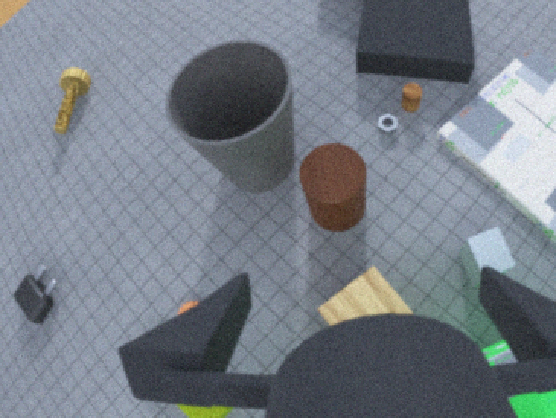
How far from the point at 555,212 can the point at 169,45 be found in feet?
1.434

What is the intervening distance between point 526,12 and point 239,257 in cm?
41.6

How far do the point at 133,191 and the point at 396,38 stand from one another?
287mm

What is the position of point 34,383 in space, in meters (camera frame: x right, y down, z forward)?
(-0.241, 0.165, 0.327)

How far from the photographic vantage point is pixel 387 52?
345mm

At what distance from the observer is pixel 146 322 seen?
328mm

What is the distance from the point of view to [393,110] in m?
0.357

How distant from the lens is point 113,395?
0.310 meters

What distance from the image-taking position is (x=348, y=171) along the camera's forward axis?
27.3 cm

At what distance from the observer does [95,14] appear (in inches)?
19.99

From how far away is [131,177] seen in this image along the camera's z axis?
0.384 meters

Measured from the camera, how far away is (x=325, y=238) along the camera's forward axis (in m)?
0.325

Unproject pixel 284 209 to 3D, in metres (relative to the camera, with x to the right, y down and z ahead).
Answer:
(0.005, 0.001, 0.341)
